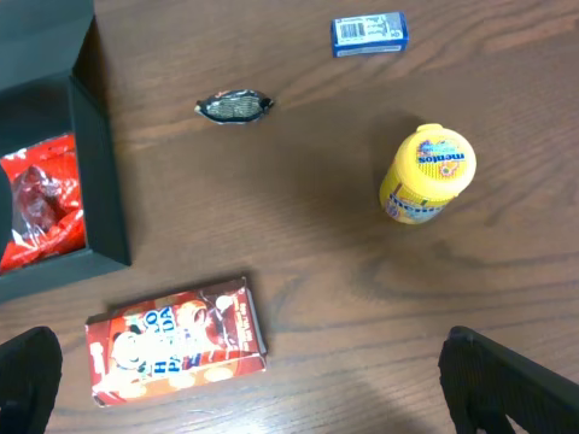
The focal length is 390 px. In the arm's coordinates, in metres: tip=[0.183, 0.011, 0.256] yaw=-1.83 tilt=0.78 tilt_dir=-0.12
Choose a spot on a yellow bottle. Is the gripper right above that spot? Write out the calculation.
Yellow bottle: at (430, 175)
Spot straight below the gripper: (289, 357)
Gap right in the picture ≈ 0.110 m
Gap up in the picture ≈ 0.127 m
Picture right, in the arm's axes = (cos(yaw), sin(yaw)) = (cos(-1.83), sin(-1.83)) = (-0.256, -0.967)
Picture up, in the arm's axes = (-sin(yaw), cos(yaw)) = (0.967, -0.256)
Move = gap right × picture right + gap up × picture up = 0.110 × (-0.256, -0.967) + 0.127 × (0.967, -0.256) = (0.095, -0.139) m
Goal = tip + move = (0.183, 0.011) + (0.095, -0.139) = (0.278, -0.128) m
Length of the move = √(0.095² + (-0.139)²) = 0.168 m
Lined up (within 0.02 m)? 0.168 ≥ 0.02, so no
